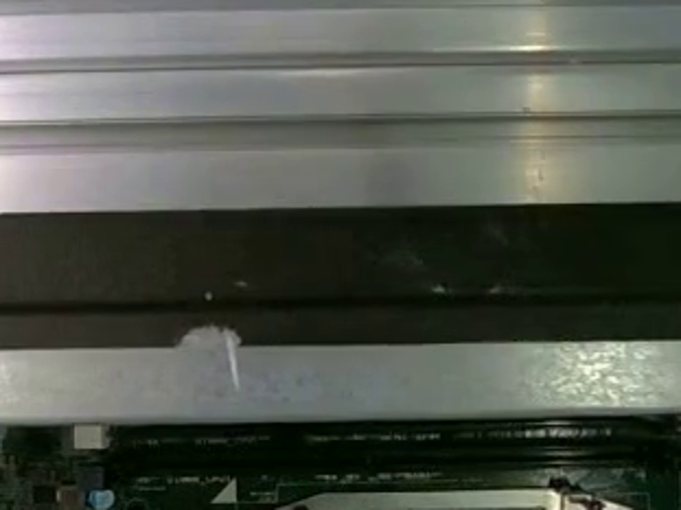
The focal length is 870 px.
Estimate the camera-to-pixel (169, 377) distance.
2.9 inches
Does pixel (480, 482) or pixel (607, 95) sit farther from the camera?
Pixel (607, 95)
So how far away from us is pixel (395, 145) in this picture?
10.1 inches
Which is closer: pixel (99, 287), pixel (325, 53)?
Pixel (99, 287)
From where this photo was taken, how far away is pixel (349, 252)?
3.0 inches
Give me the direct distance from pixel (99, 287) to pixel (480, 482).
6.9 inches
